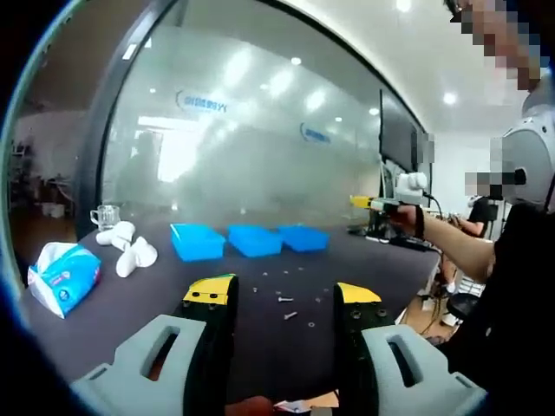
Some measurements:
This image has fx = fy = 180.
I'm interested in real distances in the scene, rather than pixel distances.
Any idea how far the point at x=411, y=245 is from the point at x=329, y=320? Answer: Roughly 25.5 inches in a straight line.
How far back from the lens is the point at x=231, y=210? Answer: The depth is 31.1 inches.
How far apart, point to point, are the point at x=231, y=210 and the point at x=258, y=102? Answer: About 20.9 inches apart.
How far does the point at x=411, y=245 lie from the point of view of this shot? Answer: 25.4 inches.
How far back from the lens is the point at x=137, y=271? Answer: The depth is 10.4 inches.
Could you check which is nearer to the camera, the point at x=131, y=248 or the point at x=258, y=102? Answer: The point at x=131, y=248, I think.
